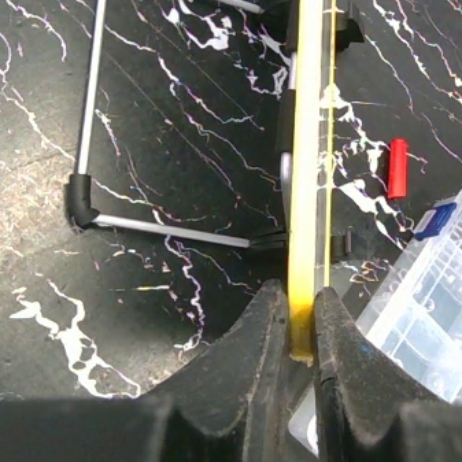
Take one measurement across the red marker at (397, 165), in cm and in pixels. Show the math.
Real size ≈ 4.1 cm
Edges: (396, 198), (398, 139)
Apparent size = sqrt((398 - 396)^2 + (198 - 139)^2) = 59 px
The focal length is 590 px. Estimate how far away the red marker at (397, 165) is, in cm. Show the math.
Distance from the camera = focal length * real size / apparent size = 590 * 4.1 / 59 = 41.0 cm
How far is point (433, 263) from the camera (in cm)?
36.3
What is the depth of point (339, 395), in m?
0.08
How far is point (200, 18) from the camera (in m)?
0.36
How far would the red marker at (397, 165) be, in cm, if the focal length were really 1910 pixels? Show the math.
Distance from the camera = focal length * real size / apparent size = 1910 * 4.1 / 59 = 132.7 cm
